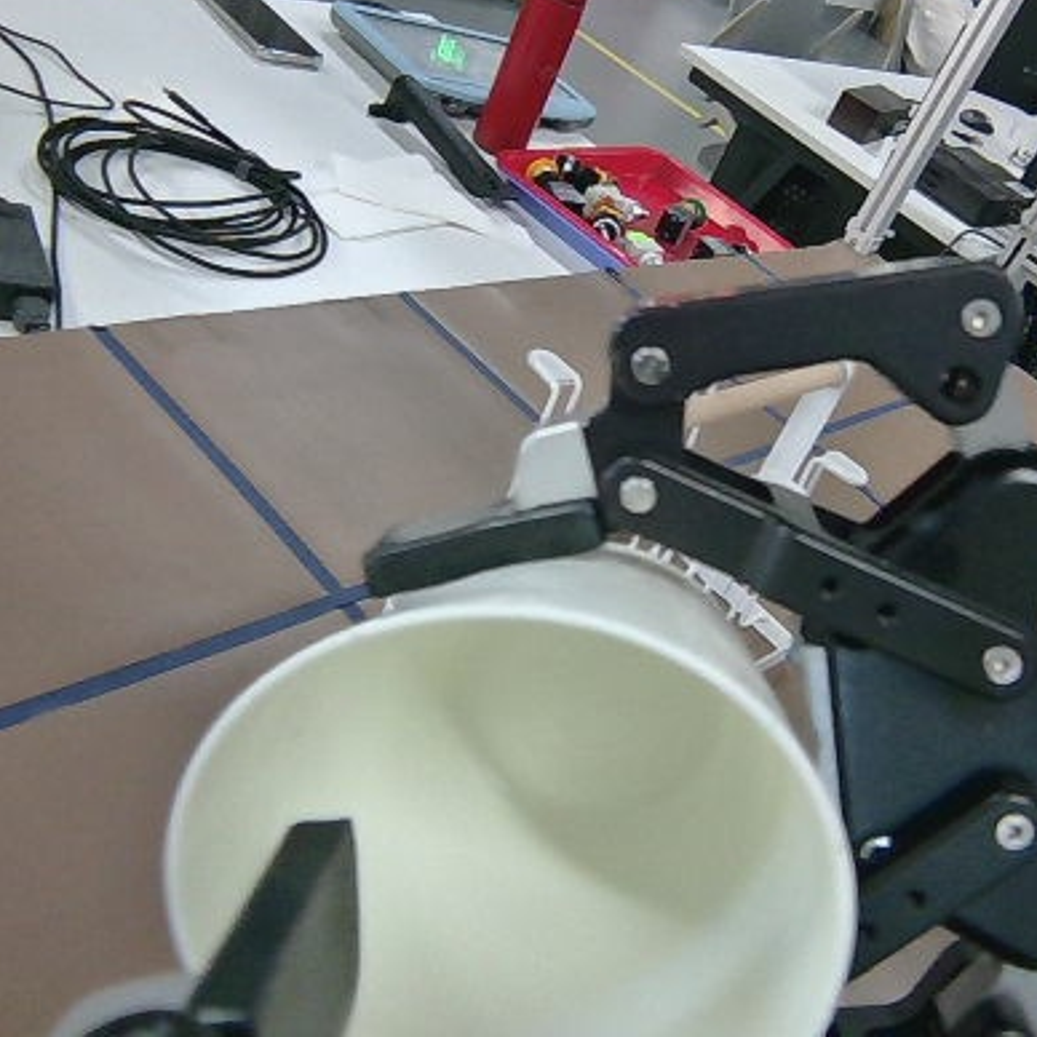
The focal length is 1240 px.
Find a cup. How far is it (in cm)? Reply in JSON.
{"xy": [600, 835], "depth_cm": 20.8}
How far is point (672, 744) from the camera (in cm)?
20.5
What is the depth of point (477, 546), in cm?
19.0
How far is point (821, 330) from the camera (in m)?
0.19
